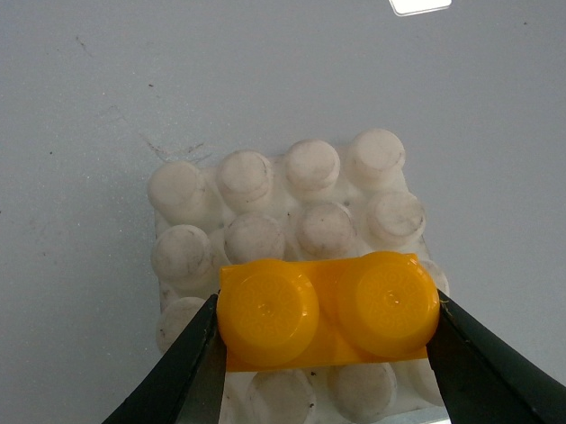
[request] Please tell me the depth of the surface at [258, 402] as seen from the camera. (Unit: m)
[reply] 0.125 metres
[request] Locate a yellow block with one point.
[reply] [328, 310]
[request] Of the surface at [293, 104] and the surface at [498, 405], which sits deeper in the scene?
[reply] the surface at [293, 104]
